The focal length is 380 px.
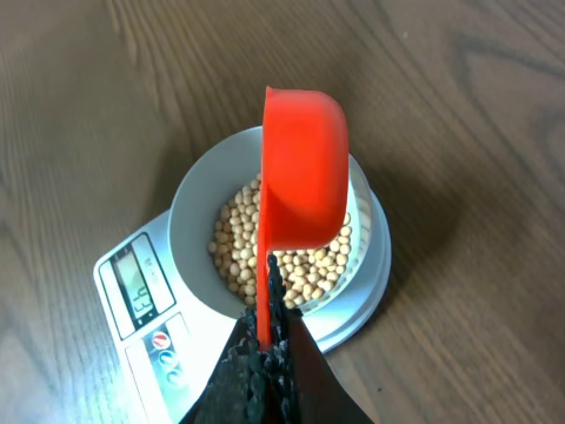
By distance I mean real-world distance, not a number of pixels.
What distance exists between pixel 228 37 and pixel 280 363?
38.2 cm

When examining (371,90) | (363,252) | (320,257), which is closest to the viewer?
(363,252)

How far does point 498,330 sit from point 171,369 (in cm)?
21.7

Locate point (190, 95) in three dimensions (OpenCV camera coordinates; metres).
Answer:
(-0.092, -0.115, 0.371)

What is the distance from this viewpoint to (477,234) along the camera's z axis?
0.883 ft

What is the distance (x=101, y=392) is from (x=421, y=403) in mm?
232

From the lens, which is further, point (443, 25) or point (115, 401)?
point (443, 25)

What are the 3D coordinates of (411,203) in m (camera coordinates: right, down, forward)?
(0.094, -0.007, 0.287)

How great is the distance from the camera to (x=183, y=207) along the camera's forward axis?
0.771ft

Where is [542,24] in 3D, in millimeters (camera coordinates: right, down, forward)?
(206, -150, 315)

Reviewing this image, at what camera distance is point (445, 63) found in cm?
32.2

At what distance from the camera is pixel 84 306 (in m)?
0.32

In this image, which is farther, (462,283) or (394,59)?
(394,59)

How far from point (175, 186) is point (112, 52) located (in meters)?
0.20

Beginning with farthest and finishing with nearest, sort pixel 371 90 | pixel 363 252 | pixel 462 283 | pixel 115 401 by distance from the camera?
pixel 371 90
pixel 115 401
pixel 462 283
pixel 363 252

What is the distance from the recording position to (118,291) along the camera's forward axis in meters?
0.29

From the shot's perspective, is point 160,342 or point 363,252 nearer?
point 363,252

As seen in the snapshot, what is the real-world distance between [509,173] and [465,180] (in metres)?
0.03

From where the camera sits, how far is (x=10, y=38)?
0.48m

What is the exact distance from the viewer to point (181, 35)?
0.40m

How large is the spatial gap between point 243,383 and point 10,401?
348mm

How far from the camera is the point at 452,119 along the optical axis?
0.30 m

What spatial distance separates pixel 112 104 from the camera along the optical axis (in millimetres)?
392
